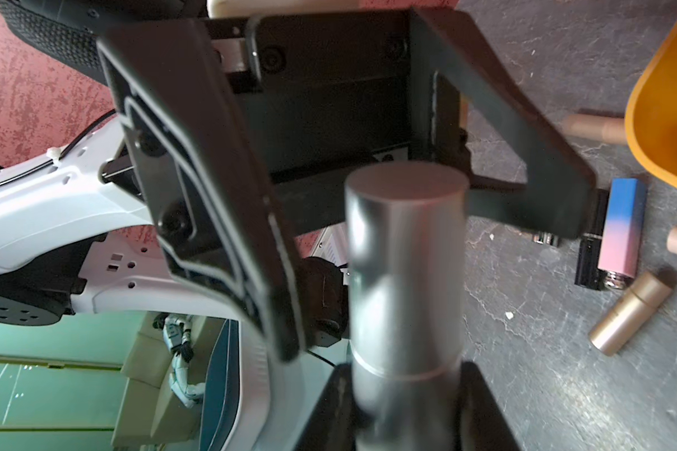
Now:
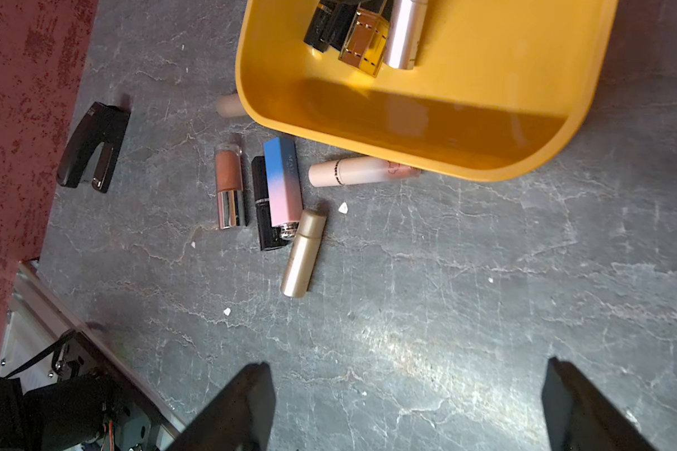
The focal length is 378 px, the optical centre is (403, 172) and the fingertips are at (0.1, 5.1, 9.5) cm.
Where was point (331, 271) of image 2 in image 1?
[656, 350]
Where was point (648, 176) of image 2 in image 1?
out of view
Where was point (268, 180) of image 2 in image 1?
[608, 218]
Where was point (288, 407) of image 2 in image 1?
[552, 449]
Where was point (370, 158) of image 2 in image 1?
out of view
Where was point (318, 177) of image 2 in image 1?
out of view
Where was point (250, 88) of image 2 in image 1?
[637, 121]
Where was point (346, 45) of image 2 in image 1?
out of view
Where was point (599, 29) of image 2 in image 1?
out of view
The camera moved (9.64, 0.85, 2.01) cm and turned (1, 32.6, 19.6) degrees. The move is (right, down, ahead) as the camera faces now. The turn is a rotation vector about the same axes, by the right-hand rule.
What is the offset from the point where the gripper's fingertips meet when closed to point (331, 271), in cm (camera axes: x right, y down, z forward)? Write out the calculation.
Match in image 1: (656, 350)
Lens distortion: small
With the camera's turn undone = (656, 350) rotated by (-1, -32.6, -19.6) degrees = (450, 278)
Parallax in x = 450 - 331 = 119 px
Pixels from centre = 450 - 403 = 47 px
Depth = (focal length * move right - pixels from centre * move ahead) / parallax = (378 * 9.64 - 47 * 2.01) / 119 = (3643.92 - 94.47) / 119 = 3549.45 / 119 = 29.8 cm
Right of the camera ~ -5.7 cm
Down from the camera ~ 7.3 cm
From the fingertips = (right, down, depth) - fingertips = (-5.7, 7.3, 29.8) - (0.1, 5.1, 9.5) = (-5.8, 2.2, 20.3) cm
If I closed now, would that point be between the fingertips? no
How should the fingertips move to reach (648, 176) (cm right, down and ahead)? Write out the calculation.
Match in image 1: out of view, so can't triangulate
Estimated depth ~ 21.0 cm
Right of the camera = (x - centre x) * depth / focal length = (648 - 403) * 21.0 / 378 = 13.6 cm
Down from the camera = (y - centre y) * depth / focal length = (176 - 172) * 21.0 / 378 = 0.2 cm
From the fingertips = (right, down, depth) - fingertips = (13.6, 0.2, 21.0) - (0.1, 5.1, 9.5) = (13.5, -4.9, 11.5) cm
If I closed now, would that point be between the fingertips? no
